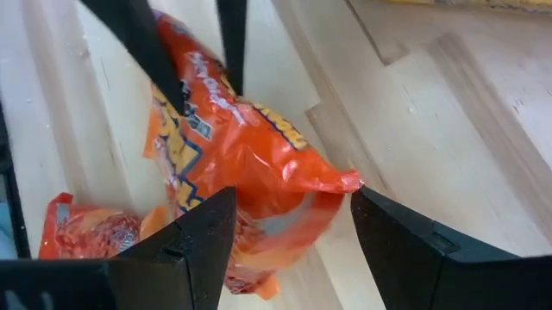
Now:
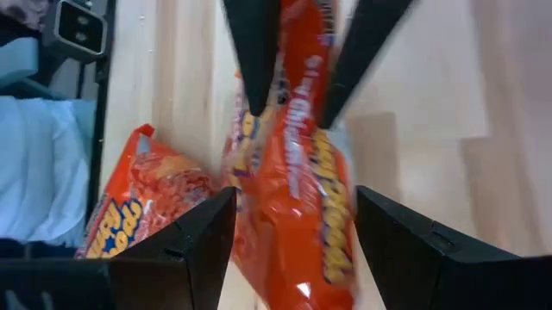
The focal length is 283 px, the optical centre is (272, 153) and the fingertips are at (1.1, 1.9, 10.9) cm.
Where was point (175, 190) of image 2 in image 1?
[101, 237]
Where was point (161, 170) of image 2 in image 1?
[84, 226]
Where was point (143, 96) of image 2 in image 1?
[52, 169]
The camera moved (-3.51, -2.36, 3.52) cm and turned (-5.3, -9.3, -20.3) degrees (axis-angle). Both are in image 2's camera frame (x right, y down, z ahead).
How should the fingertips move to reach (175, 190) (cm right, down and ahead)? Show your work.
Same point in image 1: (101, 237)
Lens distortion: small
With the camera's turn undone = (101, 237) rotated by (5.3, 9.3, 20.3) degrees = (148, 154)
Disparity in y = 154 − 190 = -36 px
Pixels from centre = 154 − 153 = 1 px
Depth = (focal length × move down − pixels from centre × move ahead) / disparity = (283 × (-2.36) − 1 × 3.52) / (-36) = (-667.88 − 3.52) / (-36) = -671.4 / (-36) = 18.6 cm
Right of the camera = (x − centre x) × depth / focal length = (175 − 272) × 18.6 / 283 = -6.4 cm
Down from the camera = (y − centre y) × depth / focal length = (190 − 153) × 18.6 / 283 = 2.4 cm
From the fingertips = (right, down, depth) − fingertips = (-6.4, 2.4, 18.6) − (1.1, 1.9, 10.9) = (-7.5, 0.5, 7.7) cm
If I closed now, would that point be between the fingertips? no
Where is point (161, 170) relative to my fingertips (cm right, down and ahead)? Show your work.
Same point in image 1: (84, 226)
Lens distortion: small
With the camera's turn undone = (84, 226) rotated by (5.3, 9.3, 20.3) degrees = (137, 139)
Disparity in y = 139 − 170 = -31 px
Pixels from centre = 139 − 153 = -14 px
Depth = (focal length × move down − pixels from centre × move ahead) / disparity = (283 × (-2.36) − (-14) × 3.52) / (-31) = (-667.88 − (-49.28)) / (-31) = -618.6 / (-31) = 20.0 cm
Right of the camera = (x − centre x) × depth / focal length = (161 − 272) × 20.0 / 283 = -7.8 cm
Down from the camera = (y − centre y) × depth / focal length = (170 − 153) × 20.0 / 283 = 1.2 cm
From the fingertips = (right, down, depth) − fingertips = (-7.8, 1.2, 20.0) − (1.1, 1.9, 10.9) = (-8.9, -0.7, 9.1) cm
If I closed now, would that point be between the fingertips? no
